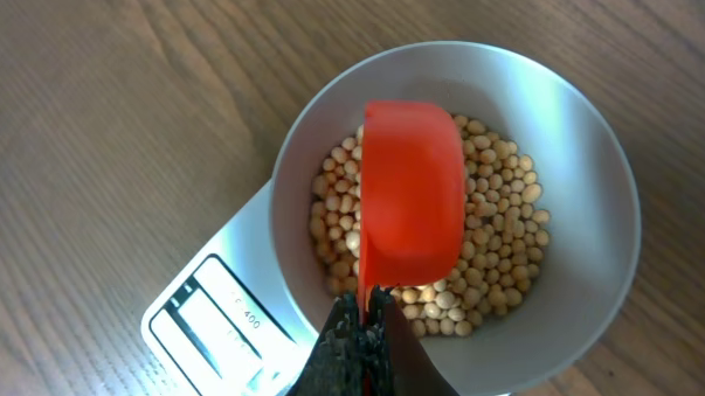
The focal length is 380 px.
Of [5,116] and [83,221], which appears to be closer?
[83,221]

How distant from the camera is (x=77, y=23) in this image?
0.861 feet

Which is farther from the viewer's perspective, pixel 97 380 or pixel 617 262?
pixel 97 380

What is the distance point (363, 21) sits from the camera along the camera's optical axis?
0.236 metres

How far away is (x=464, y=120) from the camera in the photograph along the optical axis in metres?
0.163

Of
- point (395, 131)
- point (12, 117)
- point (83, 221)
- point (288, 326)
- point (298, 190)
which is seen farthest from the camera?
point (12, 117)

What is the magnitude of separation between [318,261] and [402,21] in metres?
0.164

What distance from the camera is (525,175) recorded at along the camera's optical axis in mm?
159

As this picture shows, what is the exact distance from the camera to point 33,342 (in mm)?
221

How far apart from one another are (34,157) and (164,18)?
0.125 metres

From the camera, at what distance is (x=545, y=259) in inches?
5.97

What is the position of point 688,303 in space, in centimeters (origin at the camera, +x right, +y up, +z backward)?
(16.5, -5.2, -18.5)

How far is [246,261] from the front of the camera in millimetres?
193

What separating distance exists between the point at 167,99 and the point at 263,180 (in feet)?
0.284

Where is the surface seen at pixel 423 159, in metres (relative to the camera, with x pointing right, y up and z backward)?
(0.020, 0.011, -0.108)

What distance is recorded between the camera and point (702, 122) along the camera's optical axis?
0.201m

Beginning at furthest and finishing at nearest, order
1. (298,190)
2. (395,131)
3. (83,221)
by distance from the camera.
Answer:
(83,221) → (298,190) → (395,131)

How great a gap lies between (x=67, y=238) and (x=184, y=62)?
5.18 inches

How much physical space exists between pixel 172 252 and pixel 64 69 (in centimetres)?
15.4

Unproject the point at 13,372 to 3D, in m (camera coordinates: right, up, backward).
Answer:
(-0.195, -0.100, -0.219)

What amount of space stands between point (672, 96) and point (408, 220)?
0.655 feet

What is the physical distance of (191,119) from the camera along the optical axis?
0.237 metres

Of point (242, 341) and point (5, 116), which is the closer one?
point (242, 341)
